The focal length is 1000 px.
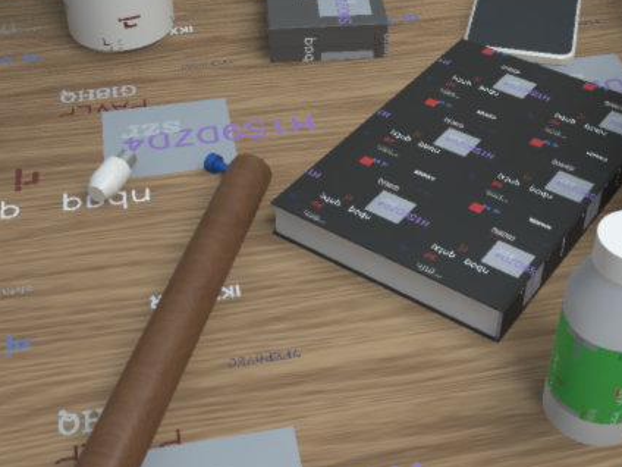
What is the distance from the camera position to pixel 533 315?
493 millimetres

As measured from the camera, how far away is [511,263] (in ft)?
1.60

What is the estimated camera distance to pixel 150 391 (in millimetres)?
432

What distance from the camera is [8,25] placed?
2.332ft

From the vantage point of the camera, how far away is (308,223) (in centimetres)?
52.1
